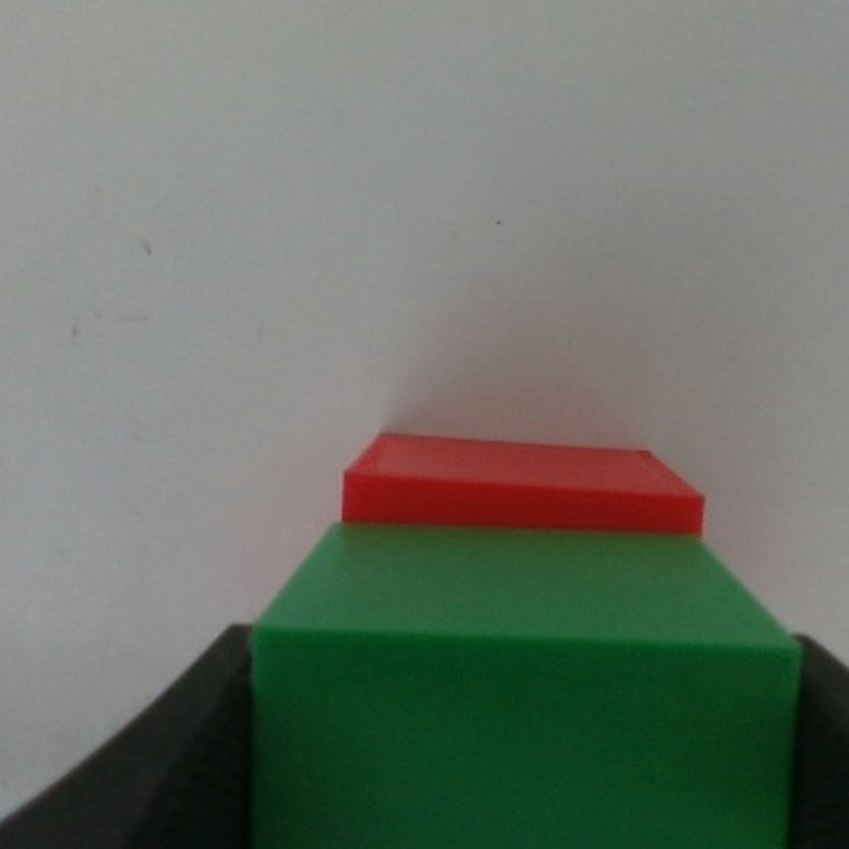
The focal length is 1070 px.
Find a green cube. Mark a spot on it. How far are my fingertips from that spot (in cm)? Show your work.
Where the fingertips would meet: at (509, 707), depth ≈ 11.9 cm
Green cube: at (527, 682), depth ≈ 10.5 cm
Forward = object depth - fingertip depth = 10.5 - 11.9 = -1.4 cm
Right of the fingertips ≈ 0.1 cm
Down from the fingertips ≈ -0.6 cm
Total distance = √(forward² + right² + down²) = √((-1.4)² + 0.1² + (-0.6)²) = 1.5 cm
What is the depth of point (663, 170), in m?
0.187
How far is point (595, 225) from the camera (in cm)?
18.8
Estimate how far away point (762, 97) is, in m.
0.186
